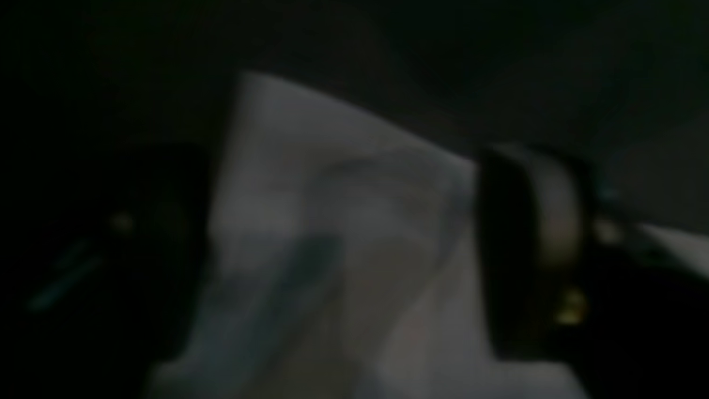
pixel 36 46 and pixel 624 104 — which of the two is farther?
pixel 624 104

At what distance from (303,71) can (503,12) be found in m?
0.060

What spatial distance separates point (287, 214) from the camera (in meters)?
0.116

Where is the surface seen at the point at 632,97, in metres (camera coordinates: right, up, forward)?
(0.087, 0.032, 0.159)

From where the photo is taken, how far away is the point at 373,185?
0.399 feet

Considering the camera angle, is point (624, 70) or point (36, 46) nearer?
point (36, 46)

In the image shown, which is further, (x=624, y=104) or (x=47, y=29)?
(x=624, y=104)

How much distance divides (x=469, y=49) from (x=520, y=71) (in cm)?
1.8

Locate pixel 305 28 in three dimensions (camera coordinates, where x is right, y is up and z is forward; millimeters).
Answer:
(-12, 43, 129)

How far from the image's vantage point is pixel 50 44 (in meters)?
0.113

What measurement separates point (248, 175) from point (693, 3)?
153 millimetres

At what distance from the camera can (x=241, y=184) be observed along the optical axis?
0.371 feet

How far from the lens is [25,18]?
0.111 meters

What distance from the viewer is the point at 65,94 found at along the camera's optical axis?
115 millimetres

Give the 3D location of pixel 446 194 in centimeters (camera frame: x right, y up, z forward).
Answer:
(2.3, 0.1, 12.7)

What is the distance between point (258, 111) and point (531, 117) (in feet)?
0.259

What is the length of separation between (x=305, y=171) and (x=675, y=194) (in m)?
0.127

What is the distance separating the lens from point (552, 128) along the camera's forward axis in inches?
5.96

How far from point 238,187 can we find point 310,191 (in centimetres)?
1.6

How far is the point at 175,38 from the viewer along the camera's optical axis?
120mm

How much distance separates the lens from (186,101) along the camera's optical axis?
12.2cm
